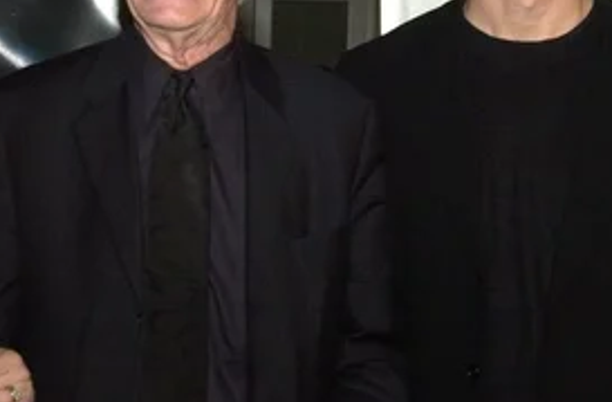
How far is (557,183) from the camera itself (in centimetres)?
291

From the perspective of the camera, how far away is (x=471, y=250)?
2.91m

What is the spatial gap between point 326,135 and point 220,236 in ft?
0.88

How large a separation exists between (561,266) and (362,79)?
0.56 m

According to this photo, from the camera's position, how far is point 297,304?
8.64 feet

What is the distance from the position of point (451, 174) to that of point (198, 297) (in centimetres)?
61

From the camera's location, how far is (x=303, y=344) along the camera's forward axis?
8.65ft

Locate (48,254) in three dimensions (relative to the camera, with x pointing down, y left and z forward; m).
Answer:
(0.09, 0.43, 2.61)

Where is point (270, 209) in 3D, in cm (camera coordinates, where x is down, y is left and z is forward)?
(1, 6, 264)

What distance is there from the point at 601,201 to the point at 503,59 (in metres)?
0.35

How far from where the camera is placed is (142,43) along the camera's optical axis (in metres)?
2.74

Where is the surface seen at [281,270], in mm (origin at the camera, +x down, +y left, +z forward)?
(115, 41, 2622)

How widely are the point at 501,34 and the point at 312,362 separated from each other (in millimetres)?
800

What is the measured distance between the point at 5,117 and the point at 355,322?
694 millimetres

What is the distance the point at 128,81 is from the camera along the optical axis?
8.85 ft

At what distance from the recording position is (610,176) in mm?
2878

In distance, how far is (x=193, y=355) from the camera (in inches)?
101

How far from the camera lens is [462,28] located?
308 centimetres
